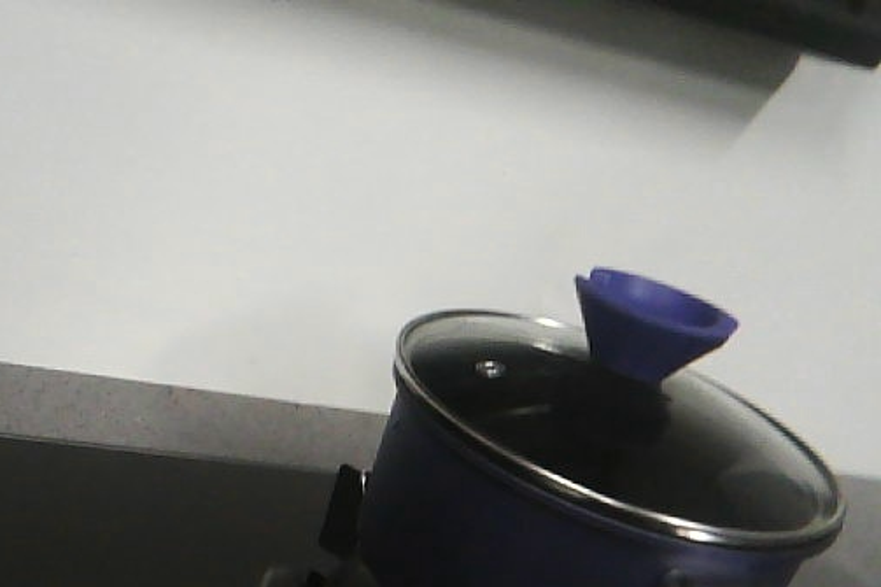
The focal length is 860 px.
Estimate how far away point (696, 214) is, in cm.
59.5
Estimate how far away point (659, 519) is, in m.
0.258
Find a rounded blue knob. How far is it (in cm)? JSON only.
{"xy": [648, 328], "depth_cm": 28.9}
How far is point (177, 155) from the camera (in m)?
0.519
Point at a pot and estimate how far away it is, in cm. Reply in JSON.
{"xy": [587, 521], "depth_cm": 26.4}
